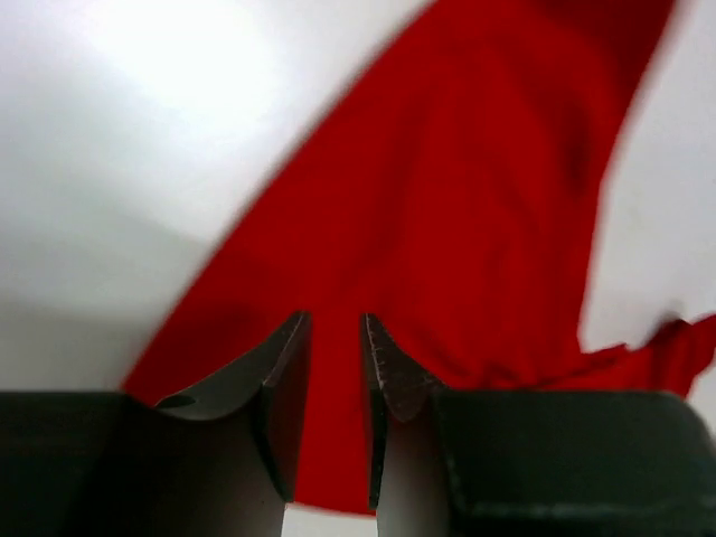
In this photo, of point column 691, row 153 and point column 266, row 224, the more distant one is point column 691, row 153.
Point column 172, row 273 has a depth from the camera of 16.7 cm.
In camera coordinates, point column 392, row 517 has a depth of 7.7 cm.
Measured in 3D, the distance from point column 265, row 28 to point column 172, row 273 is 9.9 cm.
